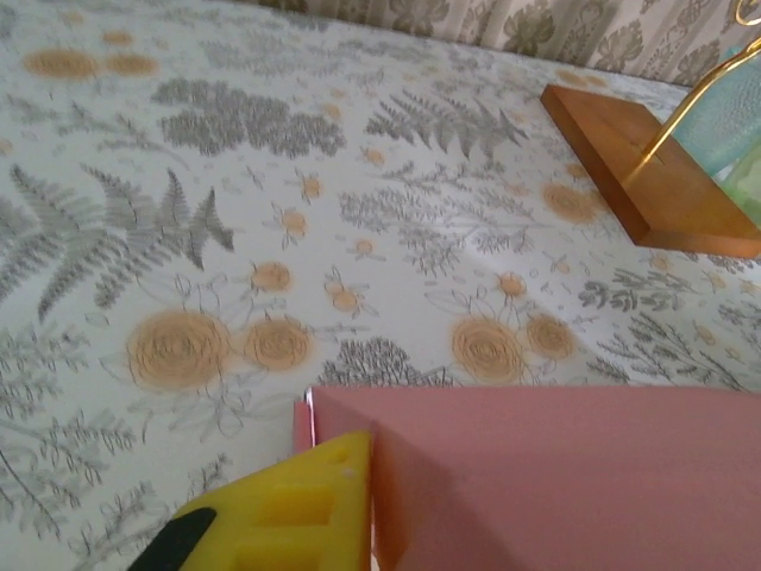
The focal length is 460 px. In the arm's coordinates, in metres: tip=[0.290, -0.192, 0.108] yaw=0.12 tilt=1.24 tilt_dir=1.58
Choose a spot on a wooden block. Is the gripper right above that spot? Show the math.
Wooden block: pixel (654, 167)
Spot straight below the gripper: (319, 566)
Offset right in the picture ≈ 0.258 m
Offset up in the picture ≈ 0.307 m
Picture right, in the arm's axes = (cos(yaw), sin(yaw)) = (cos(0.12), sin(0.12)) = (0.993, 0.120)
Picture up, in the arm's axes = (-sin(yaw), cos(yaw)) = (-0.120, 0.993)
Move = offset right × picture right + offset up × picture up = 0.258 × (0.993, 0.120) + 0.307 × (-0.120, 0.993) = (0.219, 0.336) m
Target = tip + move = (0.290, -0.192) + (0.219, 0.336) = (0.509, 0.144) m
Distance to move = √(0.219² + 0.336²) = 0.401 m
Lined up (within 0.02 m)? 0.401 ≥ 0.02, so no
